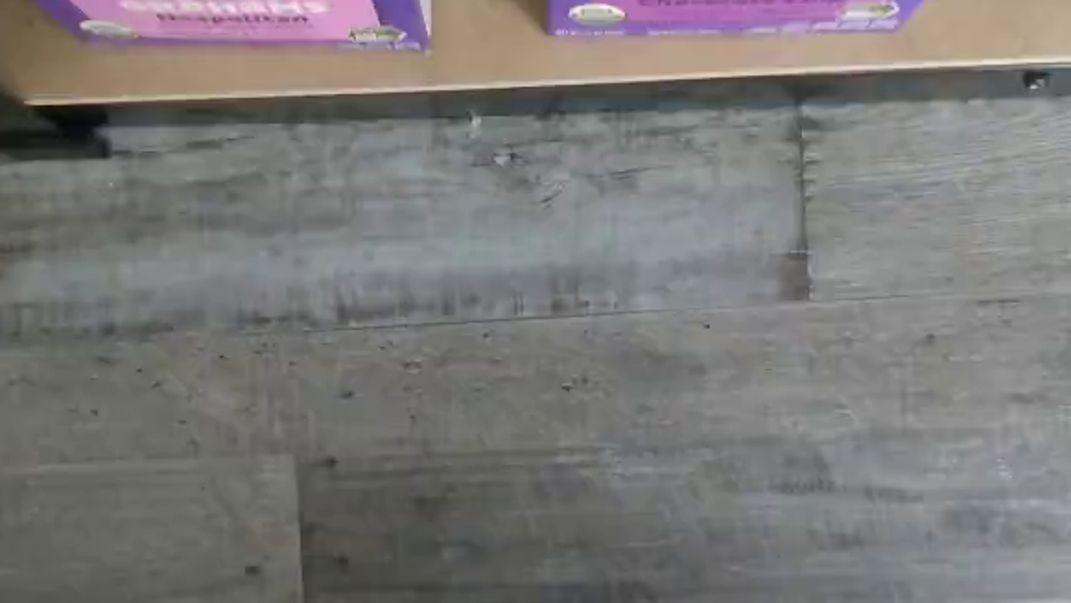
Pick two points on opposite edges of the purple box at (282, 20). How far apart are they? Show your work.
True size ~ 13.9 cm
Opposite edges: (59, 20), (430, 20)
Size in the image = 430 - 59 = 371 px
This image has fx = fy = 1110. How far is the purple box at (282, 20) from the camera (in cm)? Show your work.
Depth = focal length * true size / size in the image = 1110 * 13.9 / 371 = 41.6 cm
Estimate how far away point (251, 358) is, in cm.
52.1
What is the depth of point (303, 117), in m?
0.518
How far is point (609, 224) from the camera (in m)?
0.514
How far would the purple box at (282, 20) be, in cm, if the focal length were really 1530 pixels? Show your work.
Depth = focal length * true size / size in the image = 1530 * 13.9 / 371 = 57.3 cm
